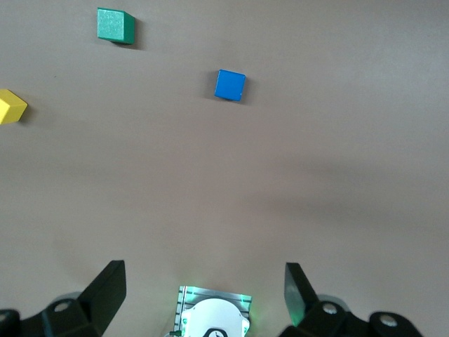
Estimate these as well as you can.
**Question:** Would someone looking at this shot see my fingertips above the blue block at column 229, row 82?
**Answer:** No.

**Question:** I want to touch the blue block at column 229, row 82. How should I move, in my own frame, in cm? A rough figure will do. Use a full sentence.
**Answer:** The three-part move needed to put the fingertips on the blue block at column 229, row 82 is 2 cm right, 18 cm up and 36 cm forward.

